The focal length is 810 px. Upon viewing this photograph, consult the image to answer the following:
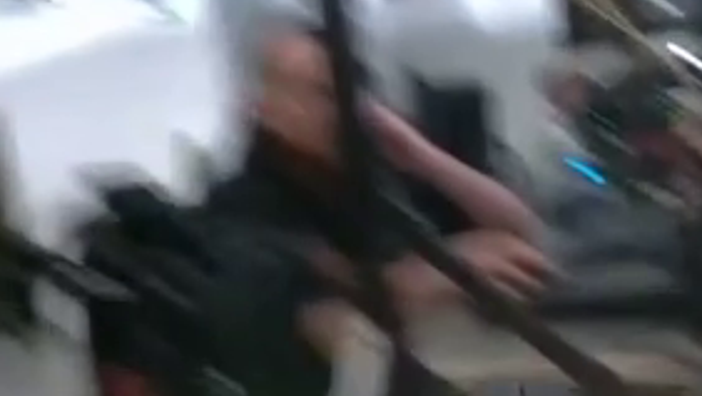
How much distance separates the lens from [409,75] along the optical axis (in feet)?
17.99

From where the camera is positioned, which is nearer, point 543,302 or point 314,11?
point 314,11

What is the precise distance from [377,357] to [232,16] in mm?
4568

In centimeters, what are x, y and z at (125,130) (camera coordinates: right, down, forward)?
(-124.5, -36.3, 474.5)

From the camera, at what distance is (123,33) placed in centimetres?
479.0

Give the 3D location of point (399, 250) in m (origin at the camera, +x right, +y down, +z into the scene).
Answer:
(0.050, 0.053, 0.808)

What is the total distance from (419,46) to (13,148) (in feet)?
8.29

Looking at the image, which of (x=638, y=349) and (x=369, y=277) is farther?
(x=638, y=349)

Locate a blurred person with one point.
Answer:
(299, 220)

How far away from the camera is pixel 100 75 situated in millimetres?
4718

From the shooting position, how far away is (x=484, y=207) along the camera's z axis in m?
1.51

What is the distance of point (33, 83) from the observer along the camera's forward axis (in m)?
4.53

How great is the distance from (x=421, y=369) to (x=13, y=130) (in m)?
4.06

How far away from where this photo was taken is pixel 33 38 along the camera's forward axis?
4555 millimetres

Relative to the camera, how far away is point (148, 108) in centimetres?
481.7

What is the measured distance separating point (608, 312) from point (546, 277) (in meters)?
0.10

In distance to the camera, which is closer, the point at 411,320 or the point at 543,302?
the point at 411,320

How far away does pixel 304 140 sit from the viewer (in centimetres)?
101.4
